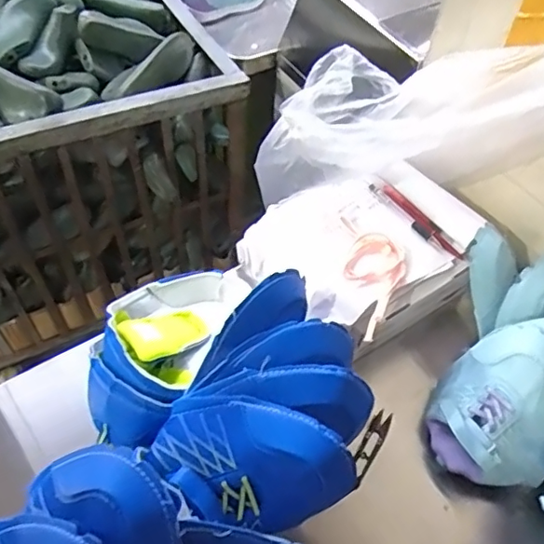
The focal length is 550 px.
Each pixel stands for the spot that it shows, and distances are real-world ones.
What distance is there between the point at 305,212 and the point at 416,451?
0.329 metres

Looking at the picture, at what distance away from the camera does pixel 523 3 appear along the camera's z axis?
0.595m

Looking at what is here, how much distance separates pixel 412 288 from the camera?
0.671 meters

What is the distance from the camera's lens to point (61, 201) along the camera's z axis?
1112mm

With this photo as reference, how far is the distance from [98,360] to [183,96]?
0.582 metres

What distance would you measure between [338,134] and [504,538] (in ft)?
1.692

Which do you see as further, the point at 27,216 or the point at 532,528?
the point at 27,216

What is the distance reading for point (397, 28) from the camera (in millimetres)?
1318

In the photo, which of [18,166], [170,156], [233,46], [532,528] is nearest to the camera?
[532,528]

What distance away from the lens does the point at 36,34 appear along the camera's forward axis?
43.06 inches

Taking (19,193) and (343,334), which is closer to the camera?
(343,334)

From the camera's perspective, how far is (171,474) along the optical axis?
498 millimetres

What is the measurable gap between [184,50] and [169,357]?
2.233ft

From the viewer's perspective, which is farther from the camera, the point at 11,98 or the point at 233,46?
the point at 233,46

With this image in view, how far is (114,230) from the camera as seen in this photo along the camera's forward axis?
1233 millimetres

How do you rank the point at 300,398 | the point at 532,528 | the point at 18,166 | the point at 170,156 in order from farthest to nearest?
the point at 170,156, the point at 18,166, the point at 532,528, the point at 300,398

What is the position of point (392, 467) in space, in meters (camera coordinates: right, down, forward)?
(0.139, 0.225, 0.636)

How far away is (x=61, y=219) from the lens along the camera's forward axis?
1.147m

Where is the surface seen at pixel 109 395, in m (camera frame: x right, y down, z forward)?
(-0.178, 0.135, 0.603)

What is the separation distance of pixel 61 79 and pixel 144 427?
0.778 metres

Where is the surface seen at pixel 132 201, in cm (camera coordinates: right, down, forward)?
(-30.2, -15.2, 119.6)

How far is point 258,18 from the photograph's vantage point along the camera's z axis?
1337 millimetres

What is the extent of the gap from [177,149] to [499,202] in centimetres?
62.5
